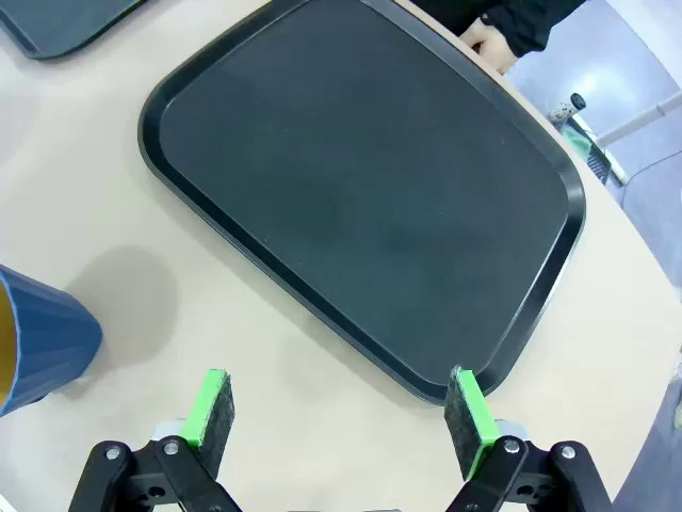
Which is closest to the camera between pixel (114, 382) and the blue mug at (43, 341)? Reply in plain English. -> The blue mug at (43, 341) is the nearer one.
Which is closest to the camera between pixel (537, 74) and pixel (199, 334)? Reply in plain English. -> Pixel (199, 334) is the nearer one.
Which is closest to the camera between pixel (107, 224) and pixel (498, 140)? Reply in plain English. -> Pixel (107, 224) is the nearer one.
